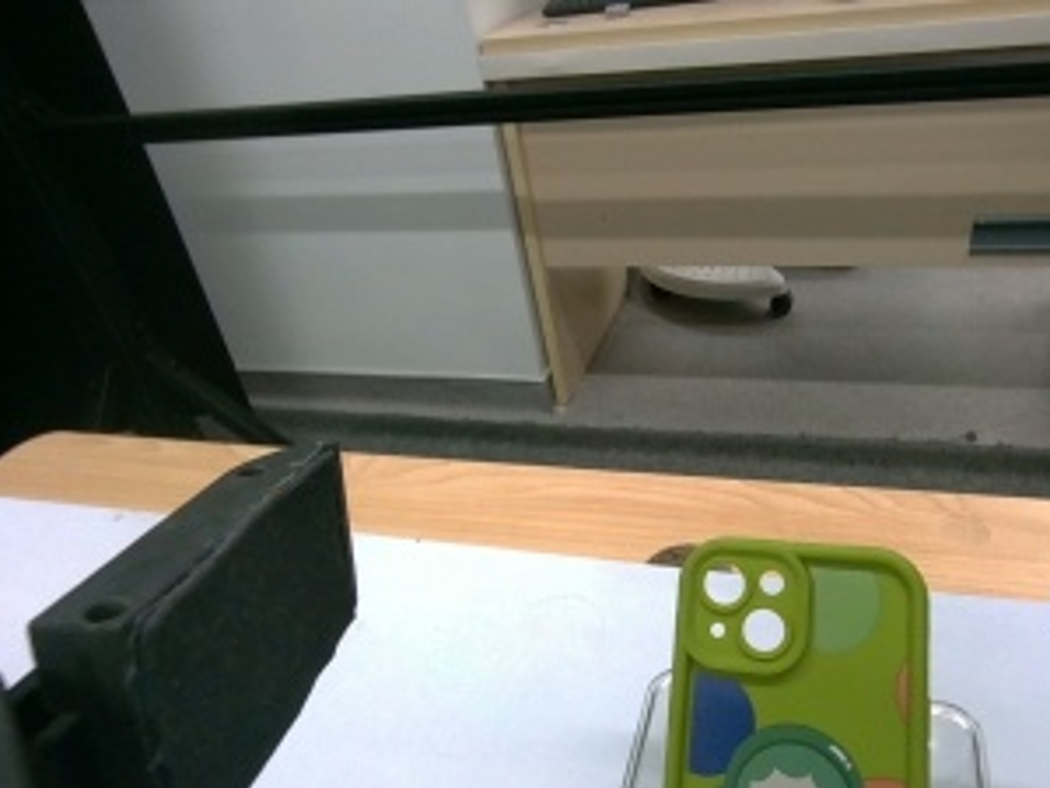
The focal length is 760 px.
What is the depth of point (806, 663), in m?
0.229
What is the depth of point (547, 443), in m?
1.598
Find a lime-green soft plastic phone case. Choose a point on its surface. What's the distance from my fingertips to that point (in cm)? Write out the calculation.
Where the fingertips would meet: at (694, 463), depth ≈ 11.2 cm
Lime-green soft plastic phone case: at (799, 712), depth ≈ 22.6 cm
Forward = object depth − fingertip depth = 22.6 − 11.2 = 11.4 cm
Right of the fingertips ≈ 4.0 cm
Down from the fingertips ≈ 8.1 cm
Total distance = √(forward² + right² + down²) = √(11.4² + 4.0² + 8.1²) = 14.5 cm
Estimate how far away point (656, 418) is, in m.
1.625
